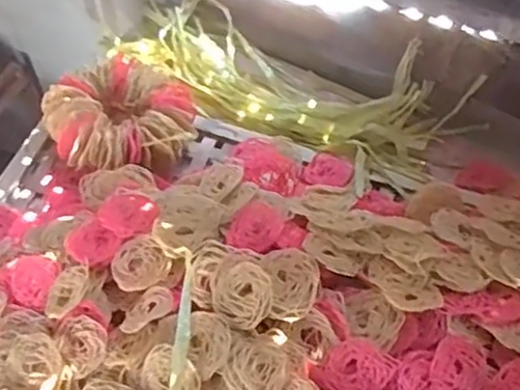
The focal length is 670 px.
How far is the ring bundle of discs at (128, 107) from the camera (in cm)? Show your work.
Edge pixels: (41, 112), (197, 112)
Actual size ≈ 20.3 cm
Apparent size = 197 − 41 = 156 px
Depth = focal length × actual size ÷ apparent size = 670 × 20.3 ÷ 156 = 87.2 cm
